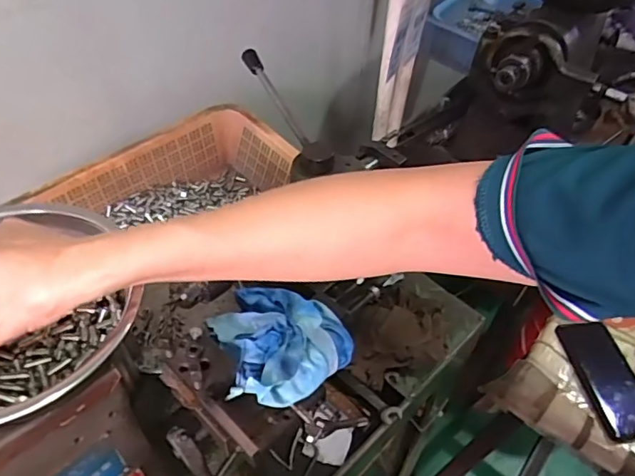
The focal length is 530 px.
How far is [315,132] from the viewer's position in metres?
1.52

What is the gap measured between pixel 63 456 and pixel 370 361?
1.180ft

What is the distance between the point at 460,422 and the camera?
1.34 m

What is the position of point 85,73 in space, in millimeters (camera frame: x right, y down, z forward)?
(-366, -260, 822)

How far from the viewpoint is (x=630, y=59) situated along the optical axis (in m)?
0.95

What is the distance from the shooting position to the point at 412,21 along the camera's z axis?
0.78 m

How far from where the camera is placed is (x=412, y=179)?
1.098 feet

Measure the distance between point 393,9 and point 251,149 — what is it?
0.987 feet

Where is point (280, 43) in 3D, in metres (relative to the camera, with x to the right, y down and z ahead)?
(-0.091, -0.474, 1.279)

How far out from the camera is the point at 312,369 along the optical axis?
1.435 ft

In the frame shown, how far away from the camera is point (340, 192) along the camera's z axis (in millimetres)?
330

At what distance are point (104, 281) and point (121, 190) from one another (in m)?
0.50

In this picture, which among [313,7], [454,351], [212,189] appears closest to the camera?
[454,351]

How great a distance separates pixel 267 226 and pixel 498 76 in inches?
23.64

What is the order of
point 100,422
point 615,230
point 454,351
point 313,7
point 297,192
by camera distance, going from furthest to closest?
1. point 313,7
2. point 454,351
3. point 100,422
4. point 297,192
5. point 615,230

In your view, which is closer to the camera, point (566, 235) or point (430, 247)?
point (566, 235)

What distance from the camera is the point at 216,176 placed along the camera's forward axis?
89.5 centimetres

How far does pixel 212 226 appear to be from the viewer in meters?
0.31

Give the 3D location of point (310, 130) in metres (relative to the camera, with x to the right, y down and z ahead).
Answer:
(-0.021, -0.309, 1.507)

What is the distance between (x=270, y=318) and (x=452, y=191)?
0.21m

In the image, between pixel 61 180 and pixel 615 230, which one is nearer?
pixel 615 230

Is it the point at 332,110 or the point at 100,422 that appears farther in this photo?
the point at 332,110

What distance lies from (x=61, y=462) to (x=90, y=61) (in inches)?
25.14
